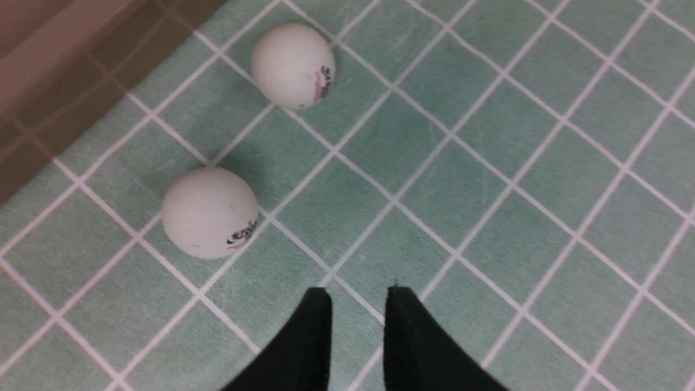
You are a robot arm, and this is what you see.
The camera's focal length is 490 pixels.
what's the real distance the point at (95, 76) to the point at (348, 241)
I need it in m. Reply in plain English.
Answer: A string stretched from the point at (95, 76) to the point at (348, 241) would measure 0.129 meters.
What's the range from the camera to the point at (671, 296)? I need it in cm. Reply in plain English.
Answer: The camera is separated from the point at (671, 296) by 23.9 centimeters.
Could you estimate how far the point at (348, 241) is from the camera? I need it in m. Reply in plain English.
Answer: From the viewpoint of this photo, the point at (348, 241) is 0.235 meters away.
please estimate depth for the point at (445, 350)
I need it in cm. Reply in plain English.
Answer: The depth of the point at (445, 350) is 8.6 centimeters.
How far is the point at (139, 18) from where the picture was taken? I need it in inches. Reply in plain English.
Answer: Measured from the camera, the point at (139, 18) is 7.7 inches away.
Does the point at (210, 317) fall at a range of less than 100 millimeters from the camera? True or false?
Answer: False.
